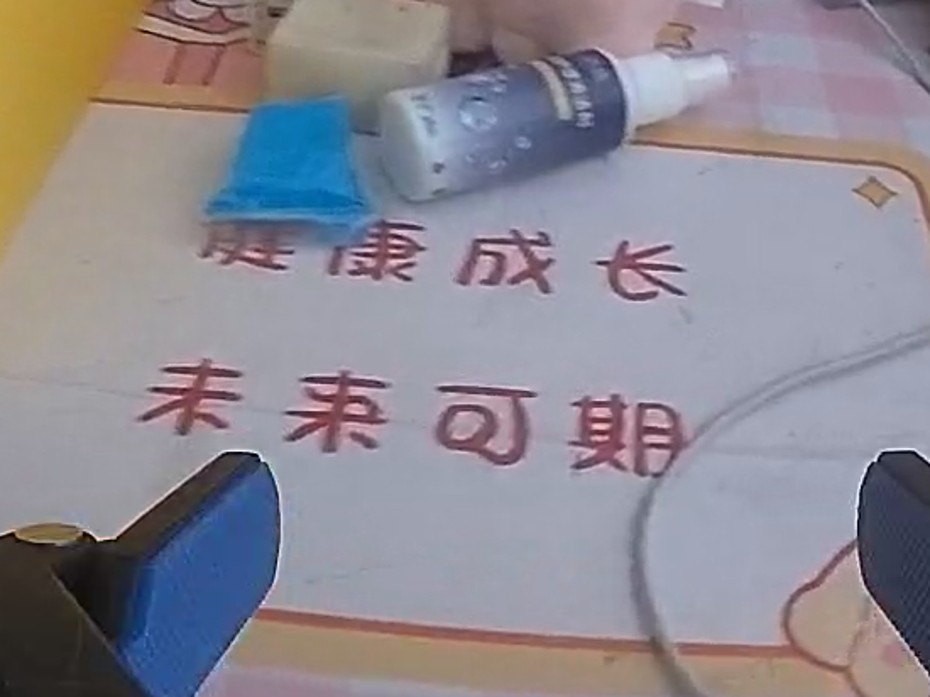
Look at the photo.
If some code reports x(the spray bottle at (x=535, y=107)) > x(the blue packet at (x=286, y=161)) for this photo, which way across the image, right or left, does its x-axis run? Right.
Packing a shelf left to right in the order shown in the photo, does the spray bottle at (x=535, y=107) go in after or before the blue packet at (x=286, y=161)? After.
